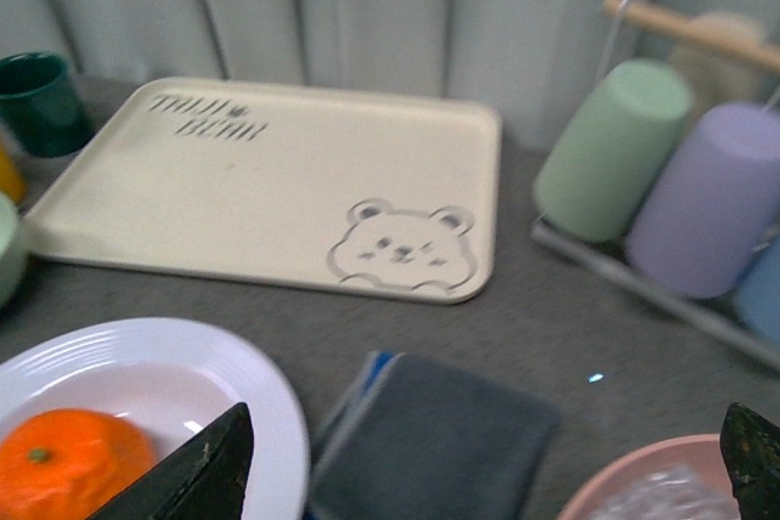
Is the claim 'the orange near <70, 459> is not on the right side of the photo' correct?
yes
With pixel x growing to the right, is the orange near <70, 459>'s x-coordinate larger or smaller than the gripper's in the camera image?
smaller
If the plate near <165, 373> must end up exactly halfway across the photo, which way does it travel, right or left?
right
